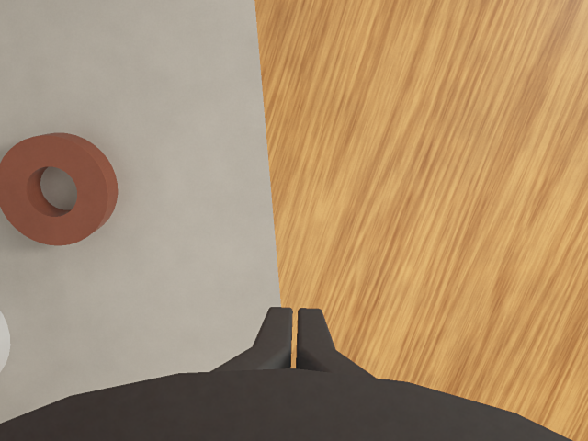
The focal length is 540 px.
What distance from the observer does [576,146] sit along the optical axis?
0.343m

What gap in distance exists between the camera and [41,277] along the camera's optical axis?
0.369 metres

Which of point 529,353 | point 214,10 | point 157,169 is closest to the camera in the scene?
point 214,10

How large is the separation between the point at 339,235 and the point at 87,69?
19.2 cm

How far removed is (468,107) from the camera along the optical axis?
33.8 cm

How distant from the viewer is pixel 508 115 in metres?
0.339

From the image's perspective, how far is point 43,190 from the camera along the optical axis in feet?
1.163

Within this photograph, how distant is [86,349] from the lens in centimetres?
38.3

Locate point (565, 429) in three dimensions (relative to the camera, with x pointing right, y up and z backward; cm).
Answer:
(20.0, -15.4, -39.4)

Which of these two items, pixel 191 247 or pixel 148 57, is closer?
pixel 148 57

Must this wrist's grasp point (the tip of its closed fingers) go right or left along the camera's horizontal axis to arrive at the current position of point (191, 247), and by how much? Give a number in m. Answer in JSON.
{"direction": "left", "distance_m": 0.069}

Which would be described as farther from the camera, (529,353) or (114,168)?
(529,353)

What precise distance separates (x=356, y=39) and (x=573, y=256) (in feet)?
0.674

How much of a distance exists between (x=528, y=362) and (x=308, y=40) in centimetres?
26.9

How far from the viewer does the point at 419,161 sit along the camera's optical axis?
1.138 ft

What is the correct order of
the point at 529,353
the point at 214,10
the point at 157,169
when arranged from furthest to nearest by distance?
the point at 529,353
the point at 157,169
the point at 214,10

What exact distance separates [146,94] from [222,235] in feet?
0.338

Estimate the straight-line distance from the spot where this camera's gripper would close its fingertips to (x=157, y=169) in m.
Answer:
0.257

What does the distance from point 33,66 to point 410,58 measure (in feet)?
0.769

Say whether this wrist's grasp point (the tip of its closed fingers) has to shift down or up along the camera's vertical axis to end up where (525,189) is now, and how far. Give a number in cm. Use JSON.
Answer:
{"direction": "up", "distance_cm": 4.9}

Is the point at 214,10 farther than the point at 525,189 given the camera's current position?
No

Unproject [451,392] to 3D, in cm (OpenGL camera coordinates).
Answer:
(11.4, -12.5, -38.8)

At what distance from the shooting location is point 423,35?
0.328m

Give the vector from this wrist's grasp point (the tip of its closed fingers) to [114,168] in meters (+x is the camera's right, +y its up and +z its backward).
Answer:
(-0.117, 0.063, -0.233)

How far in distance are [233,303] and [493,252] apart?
18.1 centimetres

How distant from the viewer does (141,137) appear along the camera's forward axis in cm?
34.5

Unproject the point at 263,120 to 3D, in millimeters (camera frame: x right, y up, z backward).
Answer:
(-20, 63, -341)
